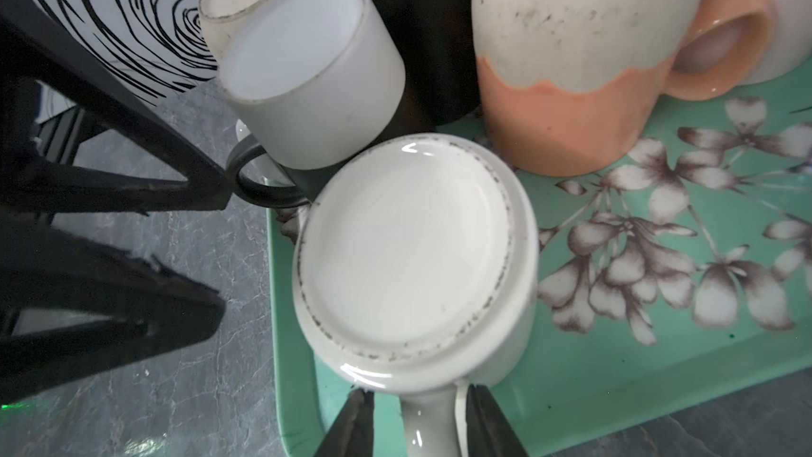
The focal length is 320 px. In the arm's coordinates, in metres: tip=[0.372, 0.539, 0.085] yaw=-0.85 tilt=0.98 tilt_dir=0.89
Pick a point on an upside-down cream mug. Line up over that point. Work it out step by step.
Upside-down cream mug: pixel (406, 252)
Where the gripper would land: (415, 401)
Error right in the image: about 0.001 m
Error up in the image: about 0.038 m
Image right, in the arm's axes = (cos(yaw), sin(yaw)) = (cos(-0.85), sin(-0.85)) = (0.660, -0.751)
Image up, in the arm's axes = (-sin(yaw), cos(yaw)) = (0.751, 0.660)
Move = error right * image right + error up * image up = 0.001 * (0.660, -0.751) + 0.038 * (0.751, 0.660) = (0.029, 0.024) m
Goal = tip + move = (0.372, 0.539) + (0.029, 0.024) = (0.401, 0.563) m
Length of the move = sqrt(0.029^2 + 0.024^2) = 0.038 m
Already lined up (within 0.02 m)? 0.038 >= 0.02, so no
